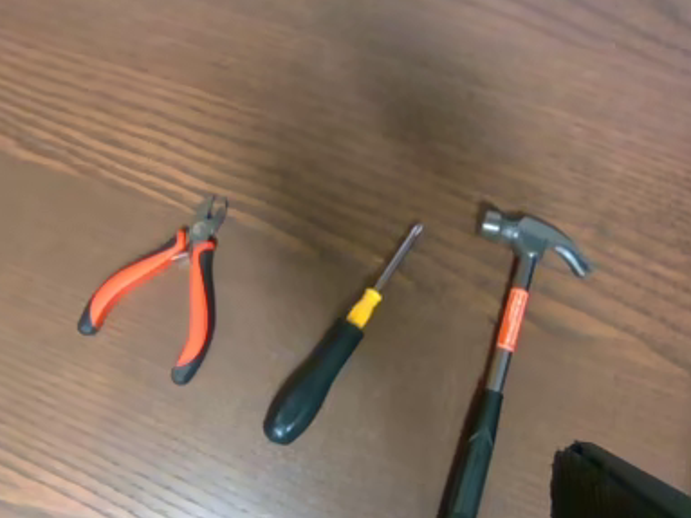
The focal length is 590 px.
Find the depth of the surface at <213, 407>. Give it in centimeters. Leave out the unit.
32.2
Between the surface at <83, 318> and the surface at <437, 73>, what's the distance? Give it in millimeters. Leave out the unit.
268
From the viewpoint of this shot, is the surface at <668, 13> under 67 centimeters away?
Yes.
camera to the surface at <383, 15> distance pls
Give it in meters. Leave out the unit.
0.397
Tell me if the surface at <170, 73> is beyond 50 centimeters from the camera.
No.
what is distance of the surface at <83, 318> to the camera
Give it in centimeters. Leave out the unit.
31.7
